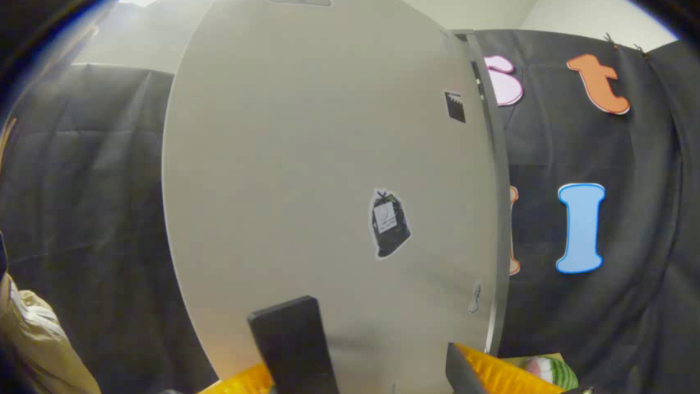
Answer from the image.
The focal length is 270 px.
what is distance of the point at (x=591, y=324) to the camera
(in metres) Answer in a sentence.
In this image, the depth of the point at (x=591, y=324) is roughly 0.537 metres.
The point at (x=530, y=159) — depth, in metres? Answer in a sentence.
The distance from the camera to the point at (x=530, y=159) is 0.718 metres.
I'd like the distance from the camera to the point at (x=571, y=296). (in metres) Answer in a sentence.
The range from the camera to the point at (x=571, y=296) is 0.610 metres.
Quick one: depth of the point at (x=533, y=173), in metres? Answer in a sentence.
Seen from the camera, the point at (x=533, y=173) lies at a depth of 0.714 metres.
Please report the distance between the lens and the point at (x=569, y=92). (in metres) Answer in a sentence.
Along the camera's viewing axis, the point at (x=569, y=92) is 0.594 metres out.
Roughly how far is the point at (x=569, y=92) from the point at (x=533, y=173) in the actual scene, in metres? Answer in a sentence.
Going straight from the point at (x=569, y=92) to the point at (x=533, y=173) covers 0.370 metres.
